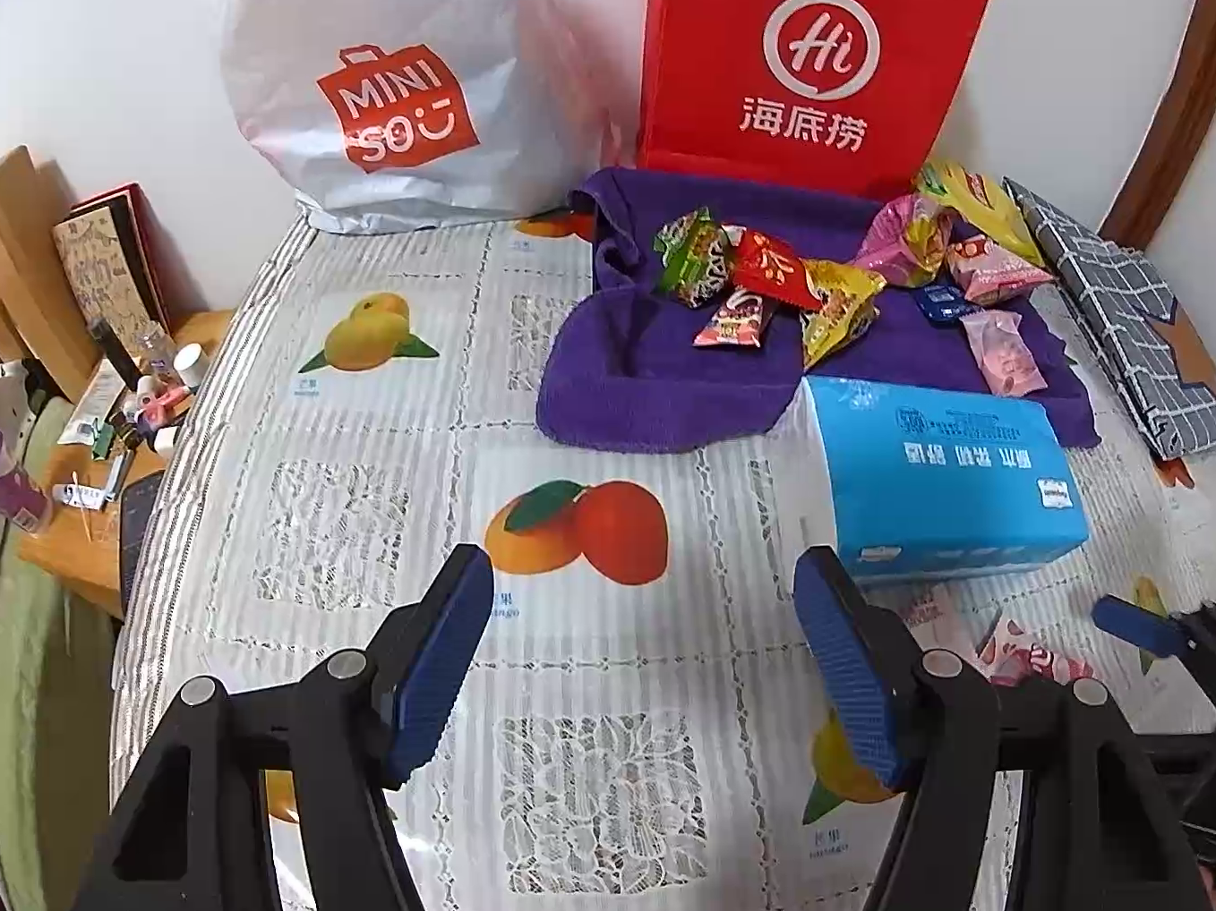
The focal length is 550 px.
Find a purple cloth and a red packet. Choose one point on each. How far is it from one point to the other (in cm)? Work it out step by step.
Purple cloth: pixel (635, 338), depth ≈ 31.4 cm
Red packet: pixel (765, 266), depth ≈ 30.2 cm
Difference in the image plane ≈ 8.5 cm
Depth difference = 31.4 - 30.2 = 1.2 cm
Distance = √(difference in the image plane² + depth difference²) = √(8.5² + 1.2²) = 8.6 cm
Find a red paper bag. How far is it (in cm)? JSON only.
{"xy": [809, 36], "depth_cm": 29.4}
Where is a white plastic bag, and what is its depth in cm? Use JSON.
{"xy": [401, 63], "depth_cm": 25.3}
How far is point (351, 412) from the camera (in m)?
0.268
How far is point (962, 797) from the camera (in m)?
0.046
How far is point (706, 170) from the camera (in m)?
0.383
